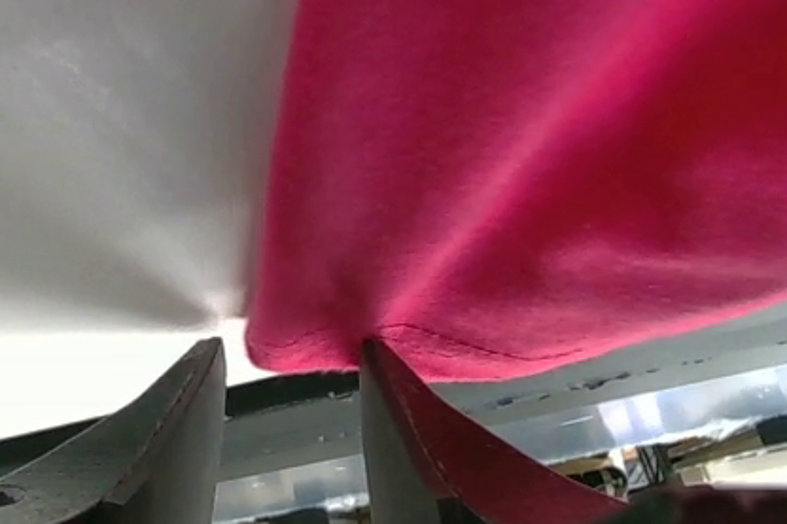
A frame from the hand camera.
**Distance, please: fingertips to the pink cloth near column 589, row 108.**
about 8.6 cm

